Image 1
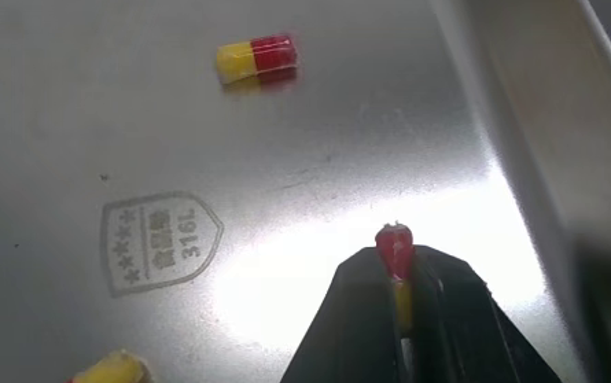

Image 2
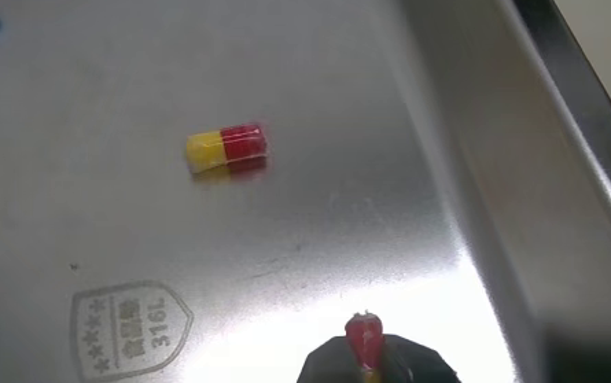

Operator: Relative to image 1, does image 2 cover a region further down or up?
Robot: up
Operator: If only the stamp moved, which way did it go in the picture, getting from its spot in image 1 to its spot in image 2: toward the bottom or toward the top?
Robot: toward the bottom
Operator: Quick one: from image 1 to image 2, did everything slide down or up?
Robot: down
